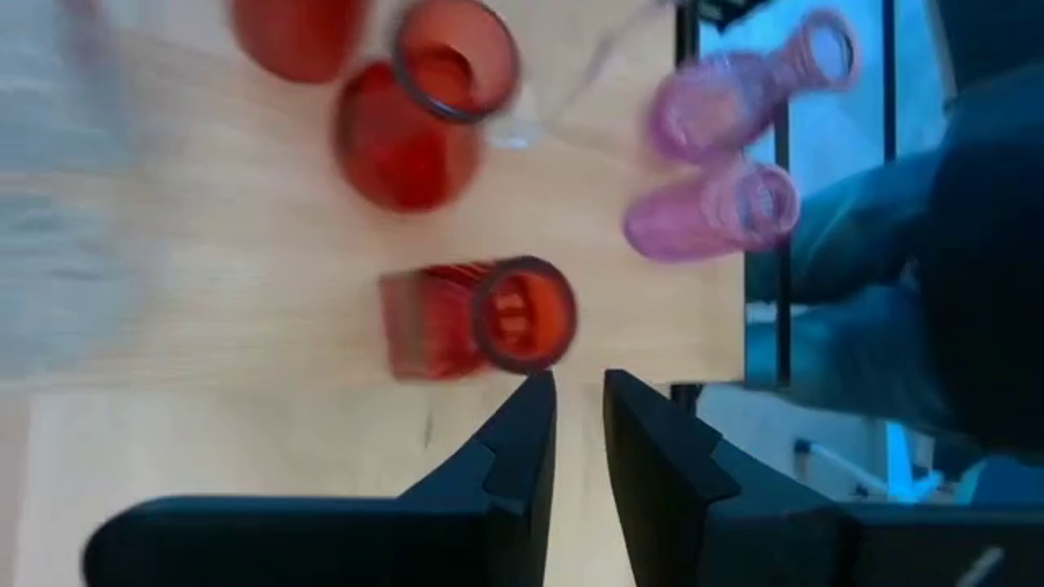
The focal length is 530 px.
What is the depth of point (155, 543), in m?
0.04
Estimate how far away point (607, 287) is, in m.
0.30
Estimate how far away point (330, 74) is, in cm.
23.9
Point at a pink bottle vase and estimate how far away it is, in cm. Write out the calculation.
Position in the image: (720, 97)
Edge pixels: (650, 134), (857, 45)
Size in the image = √((857 − 650)² + (134 − 45)²) = 225 px
Real size ≈ 10.9 cm
Depth = focal length × real size ÷ size in the image = 530 × 10.9 ÷ 225 = 25.7 cm
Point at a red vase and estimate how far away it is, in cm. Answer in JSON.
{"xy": [299, 35], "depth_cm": 20.9}
